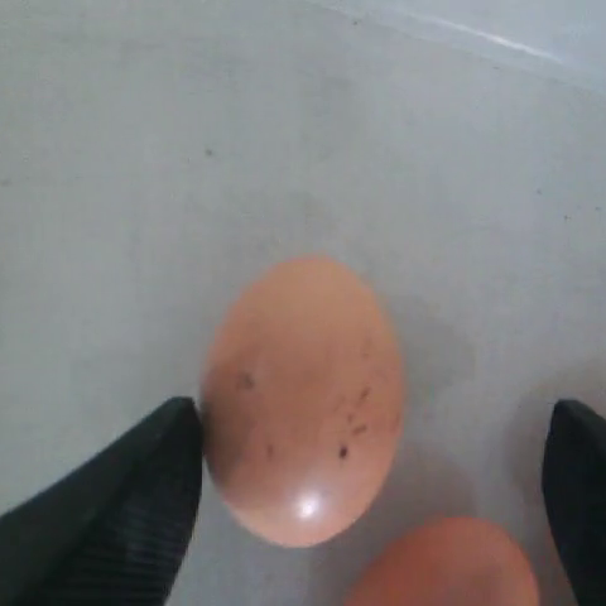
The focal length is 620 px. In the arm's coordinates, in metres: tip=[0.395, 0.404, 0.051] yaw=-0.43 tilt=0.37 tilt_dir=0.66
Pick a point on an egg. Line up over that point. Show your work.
Egg: at (301, 398)
Going straight down, the gripper lands at: (375, 437)
Gap right in the image ≈ -0.015 m
Gap up in the image ≈ 0.009 m
Image right, in the arm's axes = (cos(yaw), sin(yaw)) = (cos(-0.43), sin(-0.43)) = (0.909, -0.417)
Image up, in the arm's axes = (-sin(yaw), cos(yaw)) = (0.417, 0.909)
Move = gap right × image right + gap up × image up = -0.015 × (0.909, -0.417) + 0.009 × (0.417, 0.909) = (-0.010, 0.014) m
Goal = tip + move = (0.395, 0.404) + (-0.010, 0.014) = (0.385, 0.418) m
Length of the move = √((-0.010)² + 0.014²) = 0.017 m
Lined up before moving (within 0.02 m)? 0.017 < 0.02, so yes
